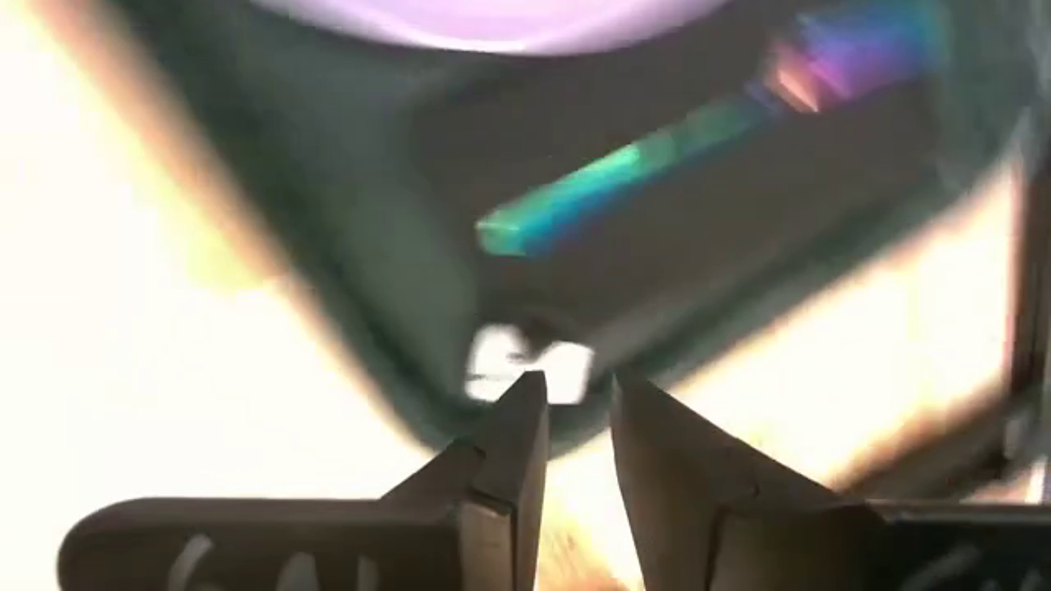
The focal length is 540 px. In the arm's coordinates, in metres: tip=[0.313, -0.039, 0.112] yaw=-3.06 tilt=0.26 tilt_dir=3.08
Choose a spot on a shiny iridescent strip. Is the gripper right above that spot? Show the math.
Shiny iridescent strip: pixel (659, 156)
Going straight down, the gripper lands at: (476, 232)
Offset right in the picture ≈ 0.080 m
Offset up in the picture ≈ 0.028 m
Picture right, in the arm's axes = (cos(yaw), sin(yaw)) = (cos(-3.06), sin(-3.06)) = (-0.997, -0.082)
Picture up, in the arm's axes = (-sin(yaw), cos(yaw)) = (0.082, -0.997)
Move = offset right × picture right + offset up × picture up = 0.080 × (-0.997, -0.082) + 0.028 × (0.082, -0.997) = (-0.077, -0.034) m
Goal = tip + move = (0.313, -0.039) + (-0.077, -0.034) = (0.236, -0.073) m
Distance to move = √((-0.077)² + (-0.034)²) = 0.084 m
Lined up (within 0.02 m)? 0.084 ≥ 0.02, so no
